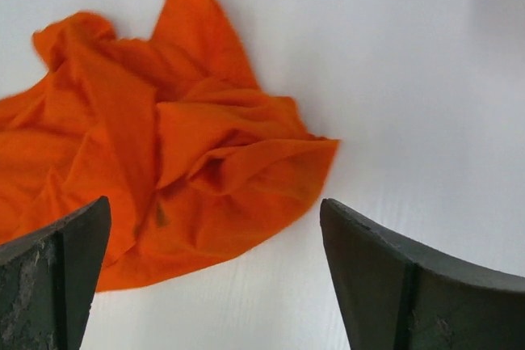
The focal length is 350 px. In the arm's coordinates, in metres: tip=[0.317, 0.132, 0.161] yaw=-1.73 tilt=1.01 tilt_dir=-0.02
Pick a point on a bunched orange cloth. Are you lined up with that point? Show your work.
Bunched orange cloth: pixel (204, 157)
Going straight down, the gripper lands at: (253, 205)
Error right in the picture ≈ -0.035 m
Error up in the picture ≈ 0.038 m
Picture right, in the arm's axes = (cos(yaw), sin(yaw)) = (cos(-1.73), sin(-1.73)) = (-0.159, -0.987)
Picture up, in the arm's axes = (-sin(yaw), cos(yaw)) = (0.987, -0.159)
Move = error right · picture right + error up · picture up = -0.035 · (-0.159, -0.987) + 0.038 · (0.987, -0.159) = (0.043, 0.029) m
Target = tip + move = (0.317, 0.132) + (0.043, 0.029) = (0.360, 0.161) m
Distance to move = √(0.043² + 0.029²) = 0.052 m
Lined up (within 0.02 m)? 0.052 ≥ 0.02, so no
